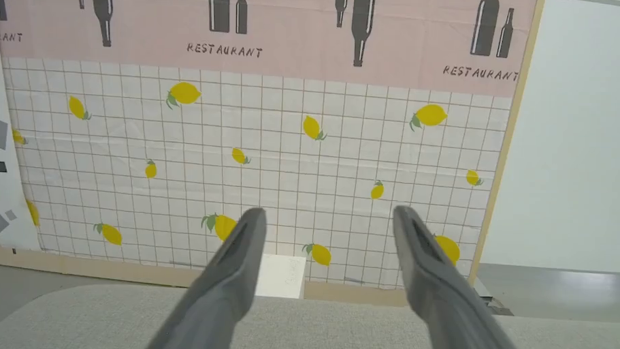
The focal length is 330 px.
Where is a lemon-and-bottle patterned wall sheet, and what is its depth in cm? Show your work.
Position in the image: (206, 113)
Edge pixels: (13, 124), (506, 124)
Size in the image = 506 - 13 = 493 px
True size ≈ 126.1 cm
Distance = focal length * true size / size in the image = 330 * 126.1 / 493 = 84.4 cm
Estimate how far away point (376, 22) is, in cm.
73.7
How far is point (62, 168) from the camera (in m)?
0.883
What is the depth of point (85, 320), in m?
0.357
